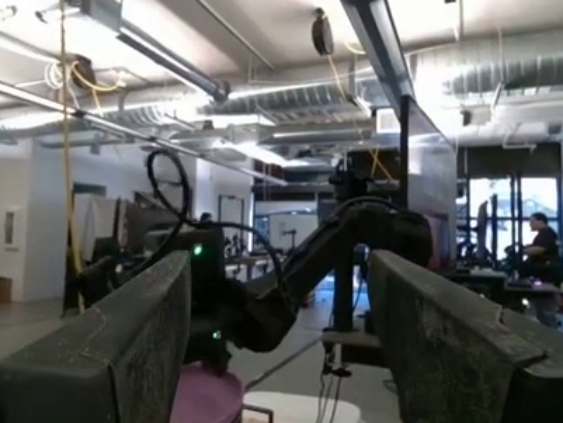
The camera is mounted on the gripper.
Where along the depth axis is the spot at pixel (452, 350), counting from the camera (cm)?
7.4 cm.
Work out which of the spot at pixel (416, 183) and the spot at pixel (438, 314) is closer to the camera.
The spot at pixel (438, 314).
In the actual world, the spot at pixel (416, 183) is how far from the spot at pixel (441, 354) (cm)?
99.3 cm.
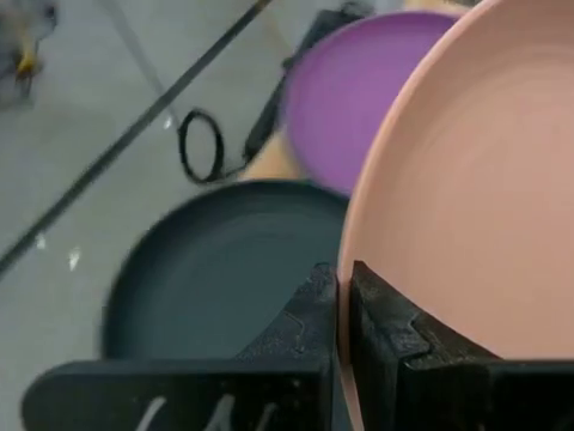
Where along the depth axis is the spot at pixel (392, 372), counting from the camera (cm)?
6.1 cm.
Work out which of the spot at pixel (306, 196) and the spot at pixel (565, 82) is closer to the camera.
The spot at pixel (565, 82).
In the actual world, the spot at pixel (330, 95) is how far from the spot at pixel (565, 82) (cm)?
22.9 cm.
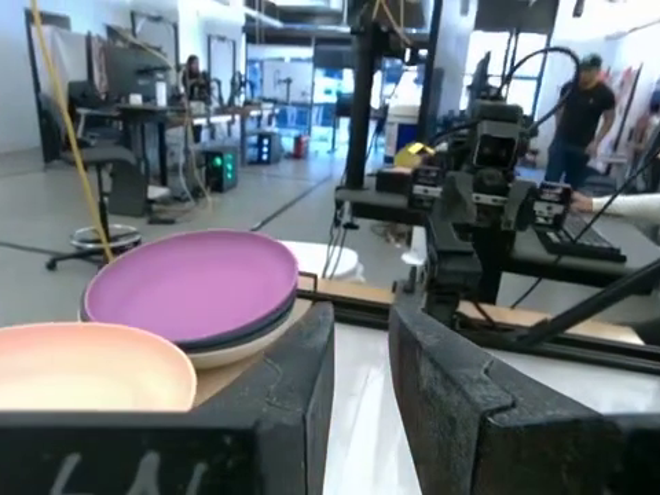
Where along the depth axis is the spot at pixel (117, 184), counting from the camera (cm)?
355.1 cm.
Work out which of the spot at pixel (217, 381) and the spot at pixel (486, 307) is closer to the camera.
The spot at pixel (217, 381).
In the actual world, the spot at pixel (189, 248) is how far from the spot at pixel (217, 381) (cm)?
17.7 cm.
